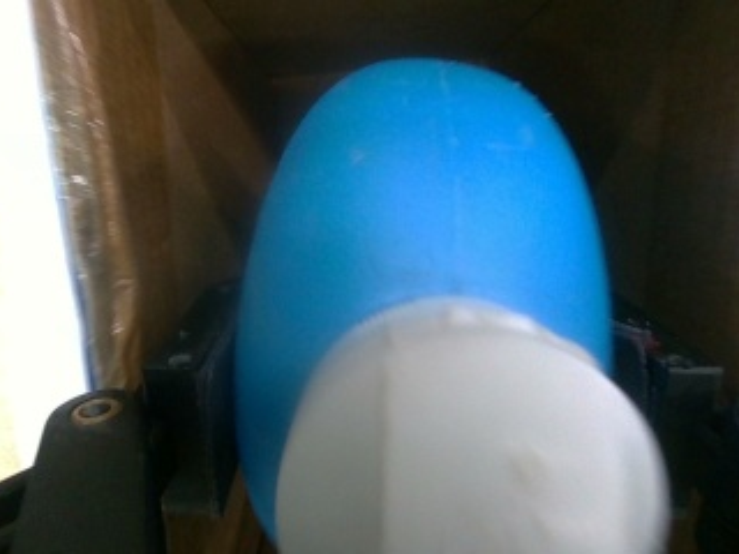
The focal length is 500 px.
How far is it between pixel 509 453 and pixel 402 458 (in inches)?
0.44

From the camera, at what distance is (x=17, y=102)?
22.4 cm

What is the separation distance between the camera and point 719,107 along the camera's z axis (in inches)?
3.27

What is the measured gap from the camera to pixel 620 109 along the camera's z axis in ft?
0.371

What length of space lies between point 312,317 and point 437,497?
3.1 cm

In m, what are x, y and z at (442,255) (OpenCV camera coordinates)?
(0.010, -0.003, 0.071)

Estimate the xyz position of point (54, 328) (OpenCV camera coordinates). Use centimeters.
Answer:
(-15.6, 2.6, 24.2)

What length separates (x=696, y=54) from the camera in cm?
8.7

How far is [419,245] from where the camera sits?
71mm

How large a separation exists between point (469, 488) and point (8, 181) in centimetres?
26.5

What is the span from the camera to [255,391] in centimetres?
7.7

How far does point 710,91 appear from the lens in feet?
0.278

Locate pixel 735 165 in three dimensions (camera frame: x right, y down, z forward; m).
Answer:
(0.058, -0.018, 0.081)

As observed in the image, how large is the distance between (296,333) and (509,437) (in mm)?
34

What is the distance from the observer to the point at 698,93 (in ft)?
0.288

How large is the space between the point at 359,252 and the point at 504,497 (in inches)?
1.44

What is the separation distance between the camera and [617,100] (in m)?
0.114
